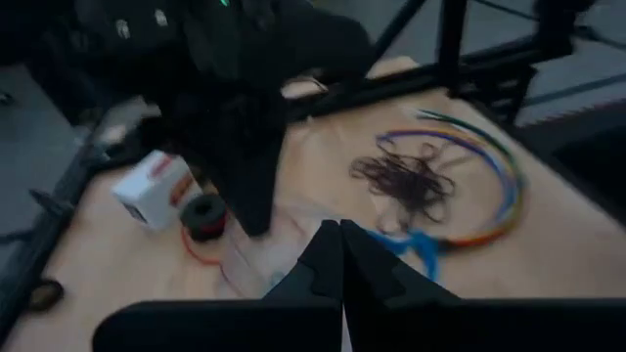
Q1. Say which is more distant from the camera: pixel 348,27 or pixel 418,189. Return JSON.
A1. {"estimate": "pixel 418,189"}

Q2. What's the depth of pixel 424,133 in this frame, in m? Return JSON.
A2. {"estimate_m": 0.538}

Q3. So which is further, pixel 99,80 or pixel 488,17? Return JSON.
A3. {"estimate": "pixel 488,17"}

